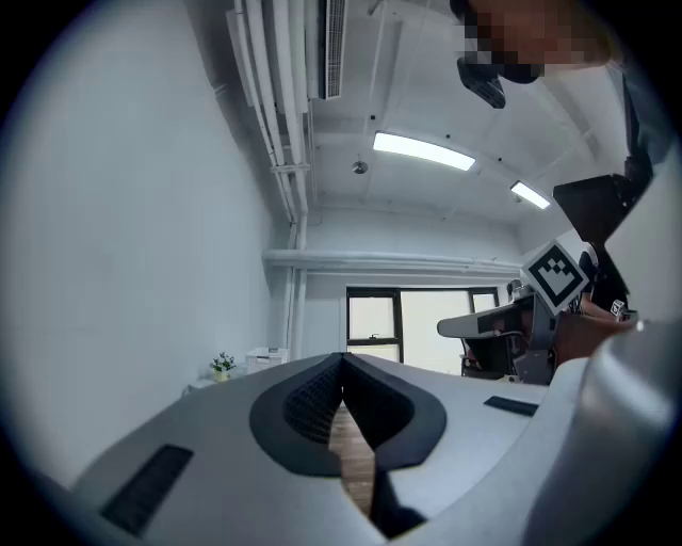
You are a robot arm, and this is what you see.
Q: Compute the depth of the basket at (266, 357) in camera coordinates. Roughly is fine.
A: 0.9 metres
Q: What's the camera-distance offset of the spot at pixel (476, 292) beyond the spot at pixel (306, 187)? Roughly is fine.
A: 0.6 metres
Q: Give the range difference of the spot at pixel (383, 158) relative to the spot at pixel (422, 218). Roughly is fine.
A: -0.8 metres
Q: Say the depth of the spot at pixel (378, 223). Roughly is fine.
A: 2.7 metres
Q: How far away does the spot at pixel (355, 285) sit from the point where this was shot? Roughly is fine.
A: 2.5 metres
